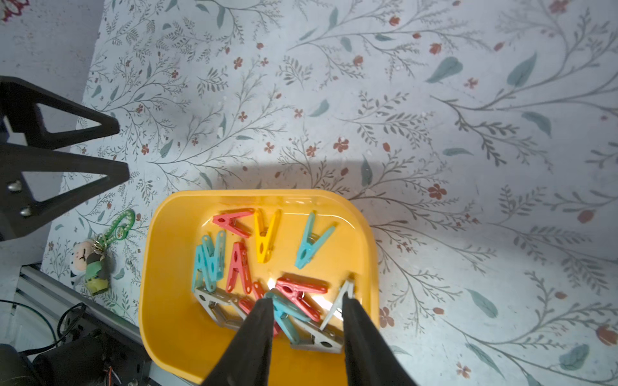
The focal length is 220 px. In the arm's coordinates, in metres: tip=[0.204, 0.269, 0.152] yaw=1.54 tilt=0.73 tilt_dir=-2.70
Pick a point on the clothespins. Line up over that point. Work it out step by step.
Clothespins: pixel (238, 267)
Spot straight below the gripper: (357, 265)
Gap right in the picture ~ -0.138 m
Gap up in the picture ~ -0.009 m
Picture right, in the arm's axes = (cos(yaw), sin(yaw)) = (cos(1.54), sin(1.54)) = (0.031, 1.000)
Picture up, in the arm's axes = (-sin(yaw), cos(yaw)) = (-1.000, 0.031)
Move = gap right * picture right + gap up * picture up = -0.138 * (0.031, 1.000) + (-0.009) * (-1.000, 0.031) = (0.005, -0.138) m
Target = tip + move = (0.204, 0.269) + (0.005, -0.138) = (0.209, 0.131) m
Length of the move = sqrt(0.005**2 + (-0.138)**2) = 0.138 m
Lined up before the move (within 0.02 m)? 0.138 >= 0.02, so no
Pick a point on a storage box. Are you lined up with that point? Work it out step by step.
Storage box: pixel (167, 317)
Spot straight below the gripper: (357, 265)
Gap right in the picture ~ -0.209 m
Gap up in the picture ~ -0.061 m
Picture right, in the arm's axes = (cos(yaw), sin(yaw)) = (cos(1.54), sin(1.54)) = (0.031, 1.000)
Picture up, in the arm's axes = (-sin(yaw), cos(yaw)) = (-1.000, 0.031)
Move = gap right * picture right + gap up * picture up = -0.209 * (0.031, 1.000) + (-0.061) * (-1.000, 0.031) = (0.055, -0.211) m
Target = tip + move = (0.204, 0.269) + (0.055, -0.211) = (0.259, 0.058) m
Length of the move = sqrt(0.055**2 + (-0.211)**2) = 0.218 m
Lined up (within 0.02 m)? 0.218 >= 0.02, so no
